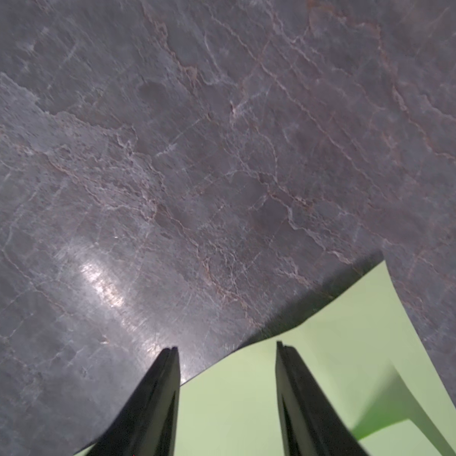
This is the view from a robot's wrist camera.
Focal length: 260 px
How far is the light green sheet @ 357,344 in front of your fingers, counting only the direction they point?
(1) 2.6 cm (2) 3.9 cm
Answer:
(2)
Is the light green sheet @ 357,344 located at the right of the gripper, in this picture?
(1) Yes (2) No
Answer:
(1)
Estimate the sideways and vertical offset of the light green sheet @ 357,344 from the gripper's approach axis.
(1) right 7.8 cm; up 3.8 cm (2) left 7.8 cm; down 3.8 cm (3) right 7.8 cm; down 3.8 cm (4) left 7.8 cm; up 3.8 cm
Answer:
(3)
